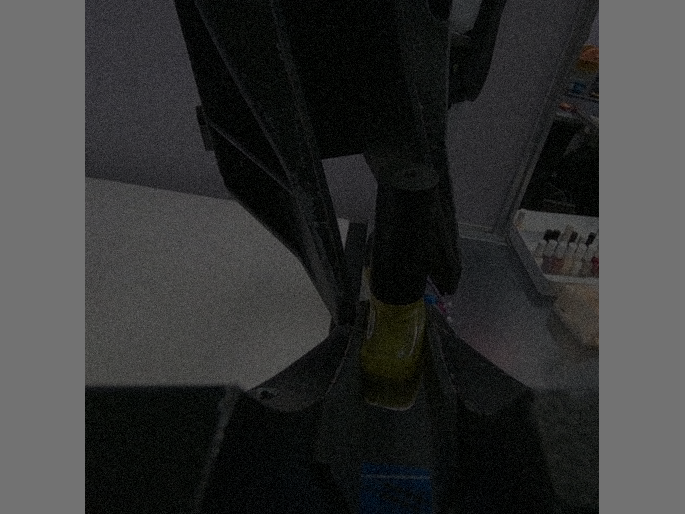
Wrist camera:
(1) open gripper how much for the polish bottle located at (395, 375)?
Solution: Probably around 15 mm.
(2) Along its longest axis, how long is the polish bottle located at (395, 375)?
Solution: It measures roughly 68 mm.
